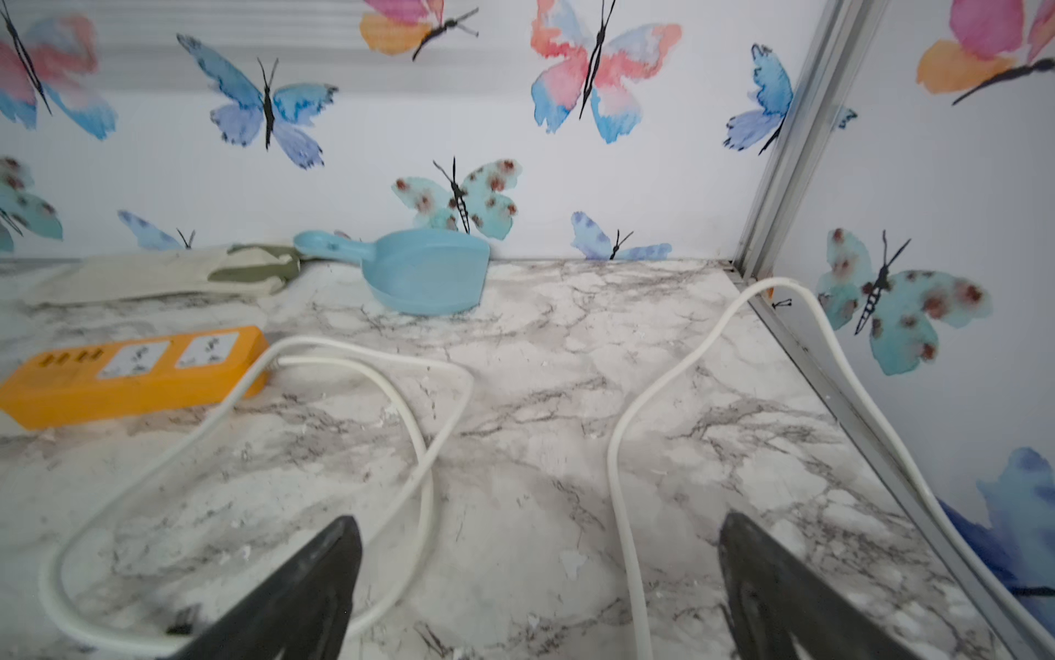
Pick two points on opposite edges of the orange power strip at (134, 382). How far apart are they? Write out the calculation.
Real size: about 5.6 cm
Opposite edges: (128, 341), (139, 414)
Size in the image = sqrt((139 - 128)^2 + (414 - 341)^2) = 74 px
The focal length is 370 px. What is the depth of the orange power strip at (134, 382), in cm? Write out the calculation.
Depth = focal length * real size / size in the image = 370 * 5.6 / 74 = 28.0 cm
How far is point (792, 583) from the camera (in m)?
0.071
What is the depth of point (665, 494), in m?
0.242
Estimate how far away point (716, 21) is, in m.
0.349
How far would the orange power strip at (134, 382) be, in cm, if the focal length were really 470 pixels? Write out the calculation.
Depth = focal length * real size / size in the image = 470 * 5.6 / 74 = 35.6 cm
